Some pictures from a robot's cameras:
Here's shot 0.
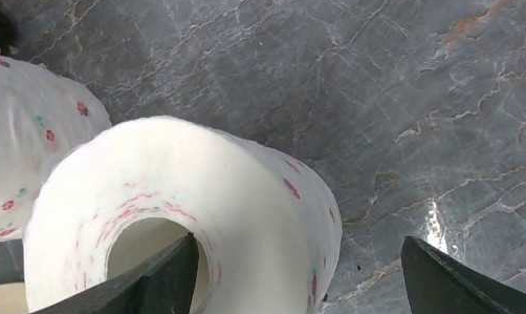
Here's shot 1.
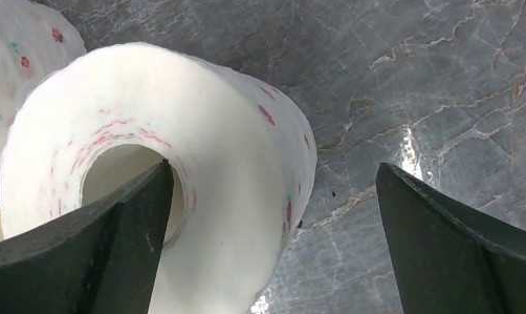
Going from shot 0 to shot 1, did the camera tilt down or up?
down

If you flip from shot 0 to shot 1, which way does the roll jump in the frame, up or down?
up

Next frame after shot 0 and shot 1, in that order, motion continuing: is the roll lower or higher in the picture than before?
higher

